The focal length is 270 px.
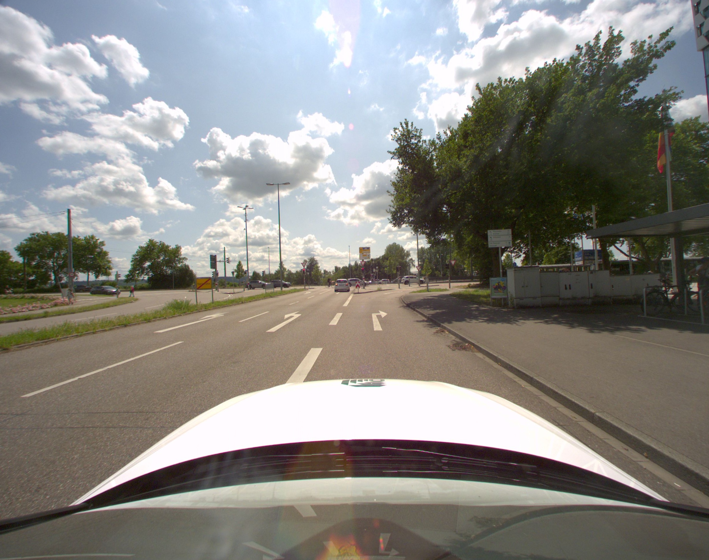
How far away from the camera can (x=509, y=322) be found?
7629 mm

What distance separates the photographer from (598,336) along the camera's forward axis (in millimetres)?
5568

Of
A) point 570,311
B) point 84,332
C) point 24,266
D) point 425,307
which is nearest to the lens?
point 84,332

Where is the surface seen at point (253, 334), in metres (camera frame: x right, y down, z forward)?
(-2.92, 1.54, 7.32)

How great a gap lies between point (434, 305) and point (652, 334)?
7.65 metres

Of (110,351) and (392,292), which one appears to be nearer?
(110,351)

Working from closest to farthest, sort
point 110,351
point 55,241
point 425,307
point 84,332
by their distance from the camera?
point 110,351
point 84,332
point 425,307
point 55,241

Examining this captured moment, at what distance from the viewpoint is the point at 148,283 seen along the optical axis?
7651 centimetres

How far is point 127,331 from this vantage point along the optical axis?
321 inches

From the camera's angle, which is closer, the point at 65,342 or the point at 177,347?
the point at 177,347

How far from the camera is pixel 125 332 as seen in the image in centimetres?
780

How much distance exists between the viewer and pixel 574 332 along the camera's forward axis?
20.0 feet

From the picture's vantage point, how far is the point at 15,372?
4.54 metres

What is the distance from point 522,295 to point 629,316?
3117 millimetres

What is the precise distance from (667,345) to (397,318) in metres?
6.58

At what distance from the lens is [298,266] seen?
4099cm

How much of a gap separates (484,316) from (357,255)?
32.0 m

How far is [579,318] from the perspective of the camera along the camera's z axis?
24.5ft

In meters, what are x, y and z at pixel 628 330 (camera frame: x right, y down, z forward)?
(5.91, 1.14, 5.82)

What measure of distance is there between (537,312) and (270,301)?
1576 centimetres

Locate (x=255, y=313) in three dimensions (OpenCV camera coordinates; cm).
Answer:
(-468, 156, 1194)

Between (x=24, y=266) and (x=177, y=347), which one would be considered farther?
(x=24, y=266)

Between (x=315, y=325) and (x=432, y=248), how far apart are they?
15.0 meters
